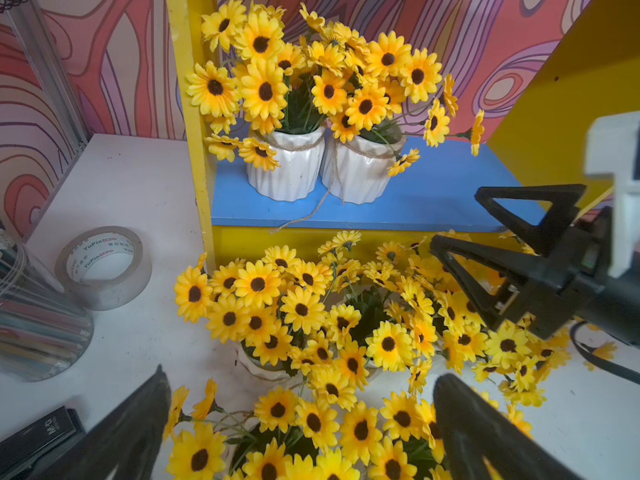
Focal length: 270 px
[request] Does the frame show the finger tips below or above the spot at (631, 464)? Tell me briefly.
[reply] In the frame, the finger tips are above the spot at (631, 464).
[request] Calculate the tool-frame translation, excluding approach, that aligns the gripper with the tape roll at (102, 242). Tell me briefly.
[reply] Shift 27.9 cm to the left and 9.1 cm down.
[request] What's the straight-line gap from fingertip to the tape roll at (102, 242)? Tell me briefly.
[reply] 40.1 cm.
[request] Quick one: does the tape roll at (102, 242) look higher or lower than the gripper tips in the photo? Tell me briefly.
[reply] In the photo, the tape roll at (102, 242) appears higher than the gripper tips.
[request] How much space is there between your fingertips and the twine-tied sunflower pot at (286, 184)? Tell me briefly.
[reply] About 23.2 cm from the twine-tied sunflower pot at (286, 184).
